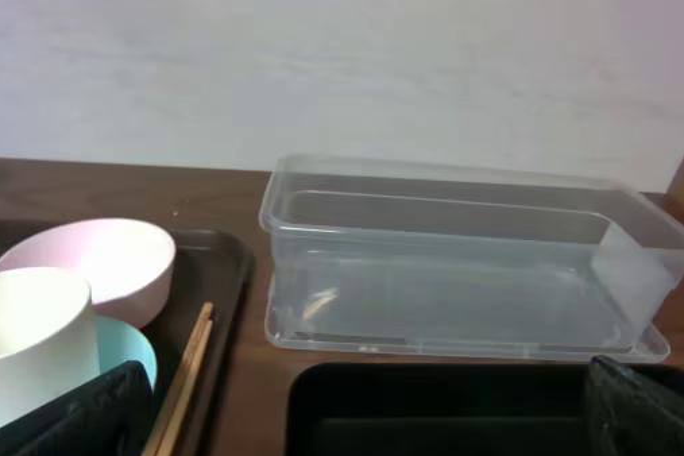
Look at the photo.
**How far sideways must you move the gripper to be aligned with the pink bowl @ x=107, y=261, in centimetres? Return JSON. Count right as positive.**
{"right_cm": -21.2}

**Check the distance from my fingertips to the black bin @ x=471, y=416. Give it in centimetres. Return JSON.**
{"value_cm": 21.9}

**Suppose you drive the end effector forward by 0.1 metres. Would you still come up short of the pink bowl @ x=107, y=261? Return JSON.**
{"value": true}

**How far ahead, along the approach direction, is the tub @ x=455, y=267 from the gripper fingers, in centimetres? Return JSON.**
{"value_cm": 20.1}

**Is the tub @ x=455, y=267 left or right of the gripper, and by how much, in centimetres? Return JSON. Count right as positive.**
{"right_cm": 6.7}

